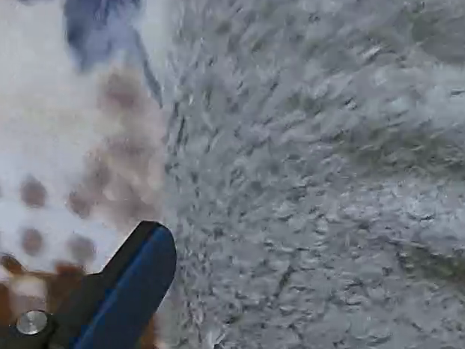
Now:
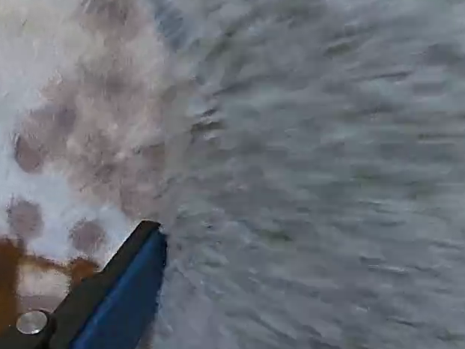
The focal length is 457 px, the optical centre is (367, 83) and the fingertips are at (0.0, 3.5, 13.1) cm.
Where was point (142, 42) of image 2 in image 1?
[149, 117]
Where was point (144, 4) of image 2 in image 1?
[145, 89]
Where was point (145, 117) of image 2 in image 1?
[158, 170]
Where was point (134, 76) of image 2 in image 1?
[147, 142]
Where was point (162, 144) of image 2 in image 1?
[165, 185]
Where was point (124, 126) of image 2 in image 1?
[144, 178]
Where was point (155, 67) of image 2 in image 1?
[160, 133]
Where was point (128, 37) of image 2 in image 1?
[137, 115]
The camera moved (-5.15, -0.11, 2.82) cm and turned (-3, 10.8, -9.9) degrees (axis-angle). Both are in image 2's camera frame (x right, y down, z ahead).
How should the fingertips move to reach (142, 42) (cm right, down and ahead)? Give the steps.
In image 1: (149, 117)
Lens distortion: too large to triangulate
Depth ≈ 11.4 cm
Right of the camera ≈ -6.2 cm
Down from the camera ≈ -1.1 cm
From the fingertips = (right, down, depth) - fingertips = (-6.2, -1.1, 11.4) - (0.0, 3.5, 13.1) = (-6.2, -4.6, -1.7) cm
Would closing now pinch that exact spot? no
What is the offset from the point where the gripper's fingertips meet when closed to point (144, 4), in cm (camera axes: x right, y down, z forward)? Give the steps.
In image 1: (145, 89)
Lens distortion: too large to triangulate
Depth ≈ 11.4 cm
Right of the camera ≈ -6.1 cm
Down from the camera ≈ -2.2 cm
From the fingertips = (right, down, depth) - fingertips = (-6.1, -2.2, 11.4) - (0.0, 3.5, 13.1) = (-6.1, -5.7, -1.7) cm
Would closing now pinch that exact spot? no
